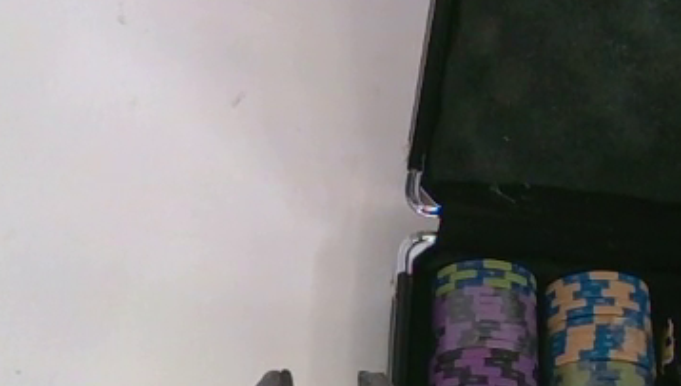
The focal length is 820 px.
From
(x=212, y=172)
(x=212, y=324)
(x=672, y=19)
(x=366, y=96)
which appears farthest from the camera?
(x=366, y=96)

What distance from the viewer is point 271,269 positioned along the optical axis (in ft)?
1.124

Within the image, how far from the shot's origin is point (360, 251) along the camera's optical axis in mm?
349

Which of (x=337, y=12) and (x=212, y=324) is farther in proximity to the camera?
(x=337, y=12)

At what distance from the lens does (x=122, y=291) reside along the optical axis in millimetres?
333

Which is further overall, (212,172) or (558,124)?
(212,172)

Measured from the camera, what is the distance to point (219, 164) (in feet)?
1.202

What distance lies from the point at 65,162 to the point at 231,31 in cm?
10.2

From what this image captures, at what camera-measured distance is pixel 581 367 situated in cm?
28.3

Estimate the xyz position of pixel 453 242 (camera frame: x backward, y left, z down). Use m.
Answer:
(-0.310, -0.043, 0.019)

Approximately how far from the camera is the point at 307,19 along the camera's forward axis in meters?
0.410

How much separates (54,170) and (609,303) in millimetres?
237

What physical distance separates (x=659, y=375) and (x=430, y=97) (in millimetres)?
140

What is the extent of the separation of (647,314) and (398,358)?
0.094 m

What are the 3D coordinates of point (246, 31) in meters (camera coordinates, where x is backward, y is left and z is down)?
(-0.405, 0.045, -0.076)

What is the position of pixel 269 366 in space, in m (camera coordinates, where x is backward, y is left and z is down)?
(-0.321, 0.029, 0.070)

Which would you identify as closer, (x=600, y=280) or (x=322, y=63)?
(x=600, y=280)

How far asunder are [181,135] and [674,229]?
0.212m

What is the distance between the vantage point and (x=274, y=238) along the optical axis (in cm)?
35.0

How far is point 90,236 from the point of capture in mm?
345

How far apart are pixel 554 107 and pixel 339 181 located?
103mm

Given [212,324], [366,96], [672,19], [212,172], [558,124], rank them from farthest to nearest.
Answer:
[366,96] > [212,172] > [212,324] > [558,124] > [672,19]

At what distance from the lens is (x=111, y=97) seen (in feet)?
1.248
